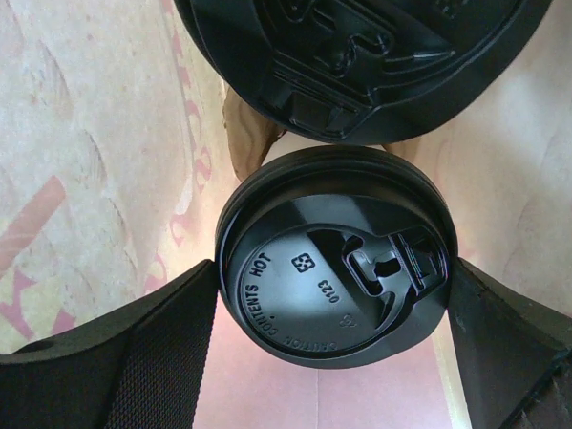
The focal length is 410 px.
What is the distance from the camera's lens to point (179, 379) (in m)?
0.110

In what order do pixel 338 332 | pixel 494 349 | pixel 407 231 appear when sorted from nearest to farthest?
pixel 494 349 < pixel 407 231 < pixel 338 332

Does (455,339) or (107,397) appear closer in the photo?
(107,397)

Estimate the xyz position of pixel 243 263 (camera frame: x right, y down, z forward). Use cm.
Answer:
(-1.3, 1.5, 12.8)

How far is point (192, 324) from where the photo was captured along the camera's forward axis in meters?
0.120

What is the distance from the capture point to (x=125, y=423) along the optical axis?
0.084 metres

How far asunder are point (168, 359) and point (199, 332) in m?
0.023

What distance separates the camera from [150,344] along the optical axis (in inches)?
3.69

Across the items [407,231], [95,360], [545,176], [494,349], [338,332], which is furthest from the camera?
[545,176]

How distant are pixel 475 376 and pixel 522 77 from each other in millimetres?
139

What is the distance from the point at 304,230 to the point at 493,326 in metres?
0.057

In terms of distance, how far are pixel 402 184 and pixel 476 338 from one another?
0.049 meters

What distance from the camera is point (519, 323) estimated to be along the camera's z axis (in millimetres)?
84

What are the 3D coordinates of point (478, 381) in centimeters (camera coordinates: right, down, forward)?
(5.3, 4.6, 10.8)

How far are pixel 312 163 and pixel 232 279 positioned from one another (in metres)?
0.043

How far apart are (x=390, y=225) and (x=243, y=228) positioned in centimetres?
4.4

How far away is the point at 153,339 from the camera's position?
95mm

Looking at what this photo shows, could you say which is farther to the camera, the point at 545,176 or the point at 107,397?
the point at 545,176

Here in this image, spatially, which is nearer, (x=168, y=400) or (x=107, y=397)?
(x=107, y=397)

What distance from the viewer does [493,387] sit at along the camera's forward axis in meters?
0.098

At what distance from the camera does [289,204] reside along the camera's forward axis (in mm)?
120

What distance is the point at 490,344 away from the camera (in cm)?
9.9

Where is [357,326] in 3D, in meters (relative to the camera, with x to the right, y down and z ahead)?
(0.025, 0.038, 0.139)
